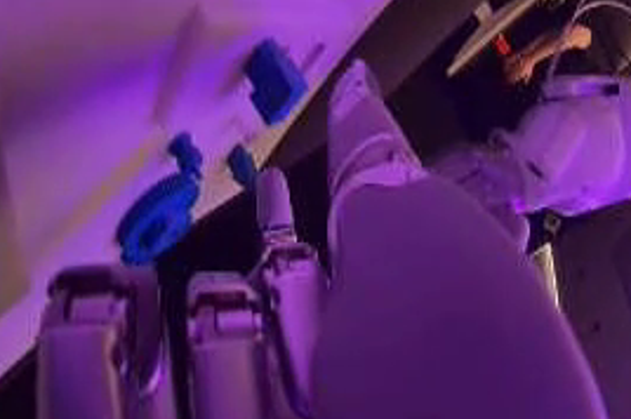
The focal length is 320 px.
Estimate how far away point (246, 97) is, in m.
0.164
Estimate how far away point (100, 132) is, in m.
0.093
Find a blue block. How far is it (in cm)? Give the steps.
Pixel: (276, 83)
Edge pixels: (252, 93), (295, 67)
Apparent size = √((295 - 252)² + (93 - 67)²) = 50 px
Physical size ≈ 2.2 cm
Depth = focal length · physical size / apparent size = 320 · 2.2 / 50 = 14.1 cm
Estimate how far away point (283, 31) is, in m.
0.136
